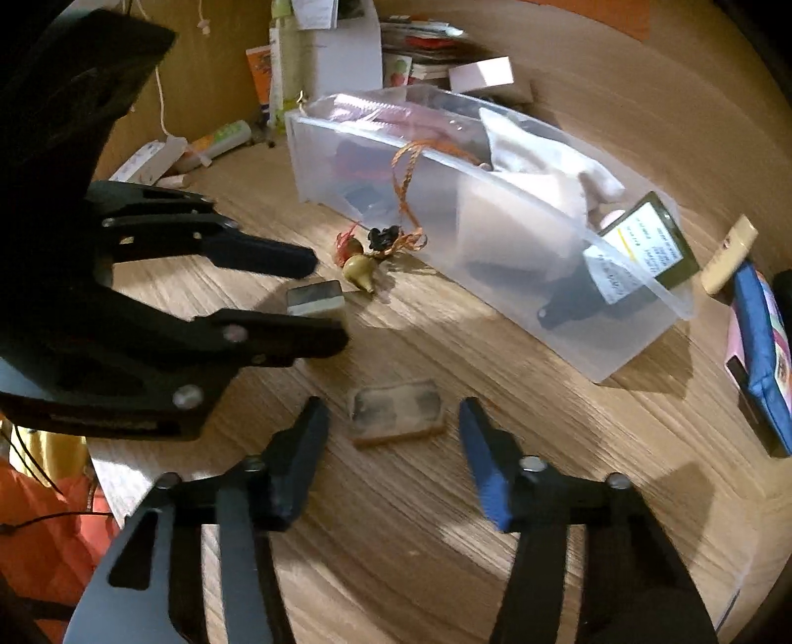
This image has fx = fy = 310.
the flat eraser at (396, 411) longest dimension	39 mm
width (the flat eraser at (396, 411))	24 mm
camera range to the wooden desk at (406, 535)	100 mm
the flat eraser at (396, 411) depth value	121 mm
